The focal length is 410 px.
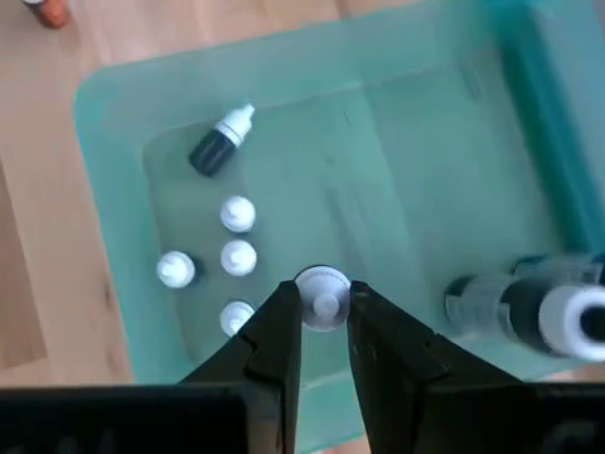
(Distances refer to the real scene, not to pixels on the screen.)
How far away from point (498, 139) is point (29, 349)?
308 mm

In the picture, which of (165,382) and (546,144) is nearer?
(165,382)

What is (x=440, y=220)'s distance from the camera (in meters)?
0.256

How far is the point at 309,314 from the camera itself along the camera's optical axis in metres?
0.101

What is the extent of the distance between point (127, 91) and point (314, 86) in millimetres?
115

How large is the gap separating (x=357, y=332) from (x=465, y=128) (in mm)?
215

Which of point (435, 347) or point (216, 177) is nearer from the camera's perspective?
point (435, 347)

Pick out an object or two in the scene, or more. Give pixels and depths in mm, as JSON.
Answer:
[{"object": "white cap", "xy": [320, 300], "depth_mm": 101}, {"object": "bin", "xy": [306, 164], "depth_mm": 252}]

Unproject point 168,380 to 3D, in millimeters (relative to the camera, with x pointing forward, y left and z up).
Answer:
(229, 76, -87)

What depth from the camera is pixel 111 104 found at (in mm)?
244

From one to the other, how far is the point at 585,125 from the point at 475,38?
0.086 m

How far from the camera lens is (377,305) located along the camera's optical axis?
89 millimetres

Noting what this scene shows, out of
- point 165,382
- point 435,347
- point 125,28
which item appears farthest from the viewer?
point 125,28

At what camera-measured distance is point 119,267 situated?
0.234 metres

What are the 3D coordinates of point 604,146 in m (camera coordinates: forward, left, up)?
(0.258, -0.186, 0.049)

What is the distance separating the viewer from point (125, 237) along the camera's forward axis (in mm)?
236

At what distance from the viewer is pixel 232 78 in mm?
253

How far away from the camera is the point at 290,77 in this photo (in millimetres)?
257
